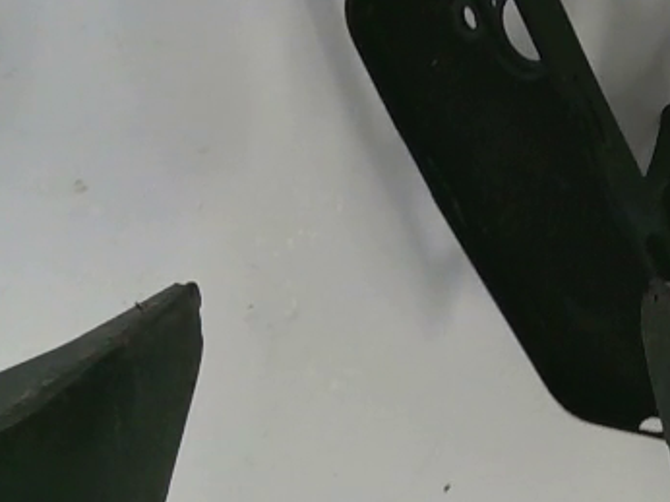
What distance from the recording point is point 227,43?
0.746ft

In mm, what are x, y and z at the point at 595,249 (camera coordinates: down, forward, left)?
(-1, 199, -70)

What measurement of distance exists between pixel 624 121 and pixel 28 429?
25.5cm

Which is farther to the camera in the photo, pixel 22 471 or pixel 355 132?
pixel 355 132

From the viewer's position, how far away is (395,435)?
284 mm

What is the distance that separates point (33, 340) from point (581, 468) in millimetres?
225

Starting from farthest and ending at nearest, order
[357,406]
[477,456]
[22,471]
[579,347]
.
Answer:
[477,456]
[357,406]
[579,347]
[22,471]

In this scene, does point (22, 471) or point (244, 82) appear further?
point (244, 82)

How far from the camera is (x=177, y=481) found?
25.6cm

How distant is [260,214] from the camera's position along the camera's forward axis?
24.4 cm

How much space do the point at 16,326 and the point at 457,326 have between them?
146mm

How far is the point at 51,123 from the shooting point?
21.7 centimetres

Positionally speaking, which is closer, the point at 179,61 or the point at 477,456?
the point at 179,61

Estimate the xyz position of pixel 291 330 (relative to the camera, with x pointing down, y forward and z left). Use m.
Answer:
(0.026, 0.258, 0.015)

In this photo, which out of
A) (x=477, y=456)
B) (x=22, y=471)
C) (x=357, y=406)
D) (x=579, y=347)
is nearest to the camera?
(x=22, y=471)

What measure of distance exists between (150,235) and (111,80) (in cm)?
4.7

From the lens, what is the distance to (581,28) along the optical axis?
0.27 m

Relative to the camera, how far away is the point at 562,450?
0.32m

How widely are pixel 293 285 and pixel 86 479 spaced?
0.15 meters

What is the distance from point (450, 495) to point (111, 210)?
0.559 ft

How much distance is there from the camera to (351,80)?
0.24 metres

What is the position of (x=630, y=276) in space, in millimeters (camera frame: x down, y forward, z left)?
(7, 197, -79)

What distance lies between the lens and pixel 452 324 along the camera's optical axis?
0.920 feet
